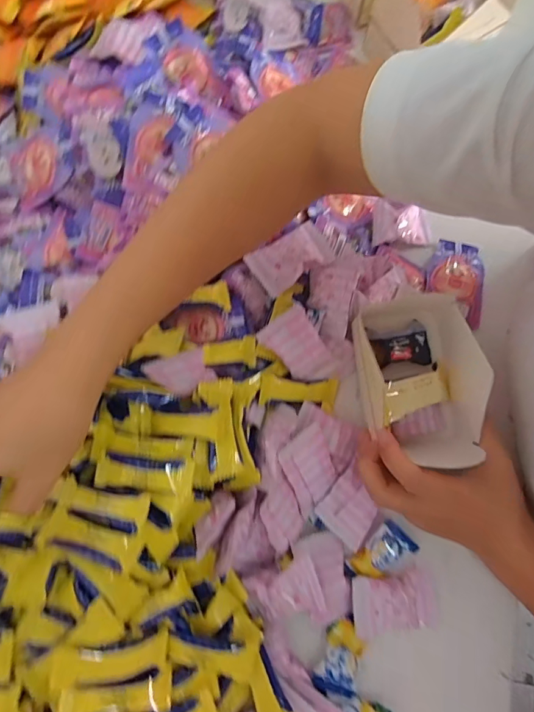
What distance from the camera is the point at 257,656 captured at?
0.31 metres

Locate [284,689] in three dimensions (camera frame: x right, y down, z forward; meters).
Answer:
(0.013, 0.238, 0.318)

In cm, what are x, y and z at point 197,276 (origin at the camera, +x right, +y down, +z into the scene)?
(-4.3, -4.9, 26.7)

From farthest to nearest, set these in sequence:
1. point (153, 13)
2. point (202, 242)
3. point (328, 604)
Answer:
1. point (153, 13)
2. point (328, 604)
3. point (202, 242)

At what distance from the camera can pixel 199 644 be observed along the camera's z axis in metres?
0.30

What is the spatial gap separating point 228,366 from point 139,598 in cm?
17.0

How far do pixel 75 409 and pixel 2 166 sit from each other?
26.2cm

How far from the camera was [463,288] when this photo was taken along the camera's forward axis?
372mm

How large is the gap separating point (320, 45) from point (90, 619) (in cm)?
52.3

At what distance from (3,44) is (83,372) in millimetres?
366

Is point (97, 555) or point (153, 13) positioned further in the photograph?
point (153, 13)

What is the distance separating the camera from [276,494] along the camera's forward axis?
0.31 meters

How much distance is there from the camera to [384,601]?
1.081 ft

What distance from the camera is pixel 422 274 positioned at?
381mm

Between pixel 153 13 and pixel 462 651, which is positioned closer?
pixel 462 651

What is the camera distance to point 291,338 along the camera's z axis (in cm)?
34.0

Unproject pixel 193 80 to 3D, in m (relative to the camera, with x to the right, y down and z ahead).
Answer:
(-0.059, -0.223, 0.344)

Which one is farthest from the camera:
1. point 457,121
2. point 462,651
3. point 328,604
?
point 462,651

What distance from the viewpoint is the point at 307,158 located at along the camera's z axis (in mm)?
245

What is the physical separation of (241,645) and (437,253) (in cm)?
34.6

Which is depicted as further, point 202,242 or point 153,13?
point 153,13

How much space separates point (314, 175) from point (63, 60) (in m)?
0.29

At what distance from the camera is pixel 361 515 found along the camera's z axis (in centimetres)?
34.0
